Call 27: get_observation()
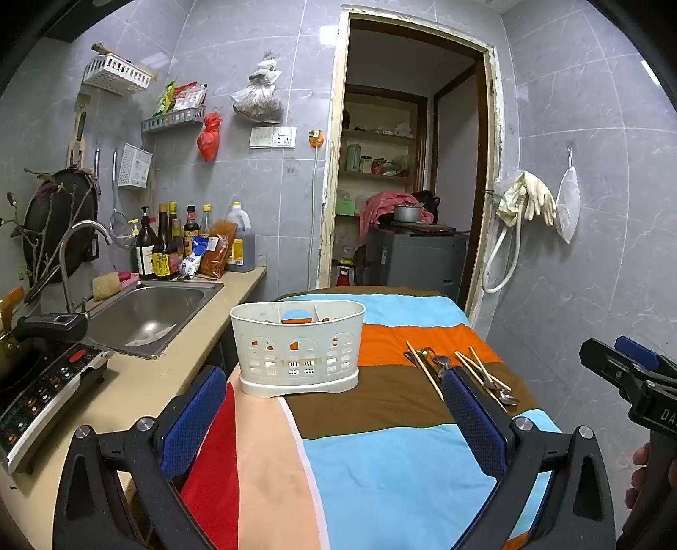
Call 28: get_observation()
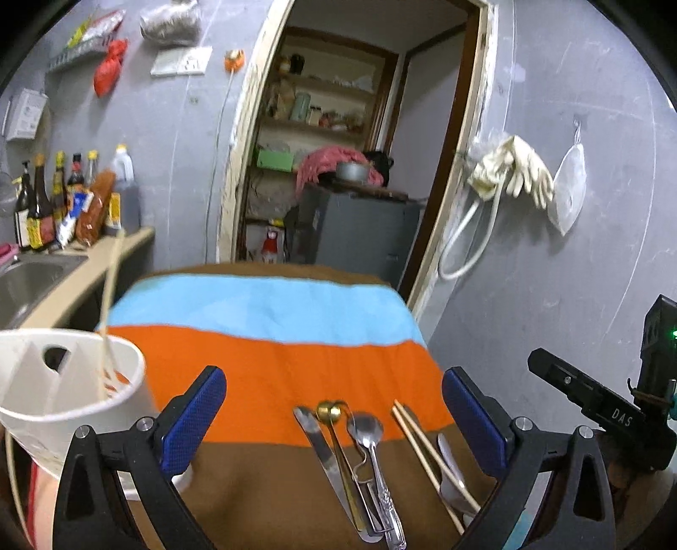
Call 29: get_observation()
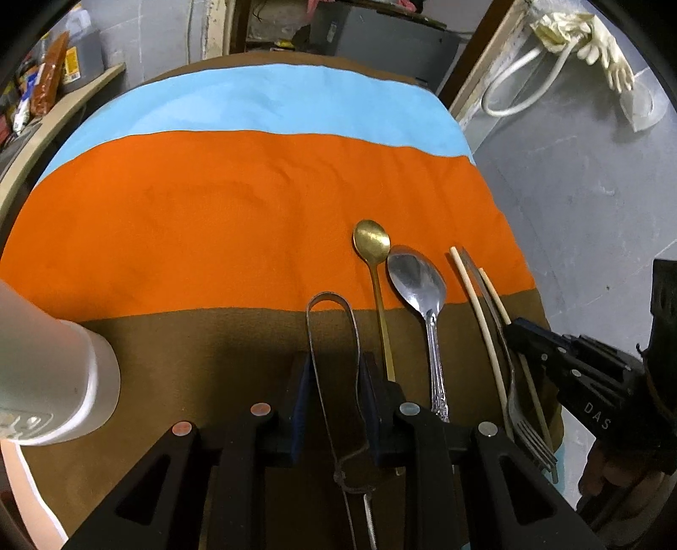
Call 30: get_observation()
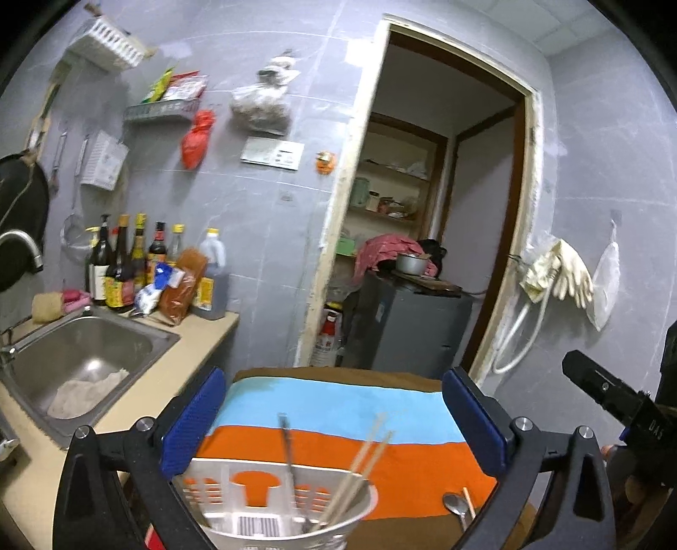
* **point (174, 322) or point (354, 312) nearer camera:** Point (174, 322).
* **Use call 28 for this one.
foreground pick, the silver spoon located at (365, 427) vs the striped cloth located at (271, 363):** The silver spoon.
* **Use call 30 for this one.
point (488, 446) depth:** 6.1 centimeters.
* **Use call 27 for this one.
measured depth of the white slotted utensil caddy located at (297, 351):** 33.8 centimeters.
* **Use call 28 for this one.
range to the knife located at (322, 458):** 20.8 centimeters.
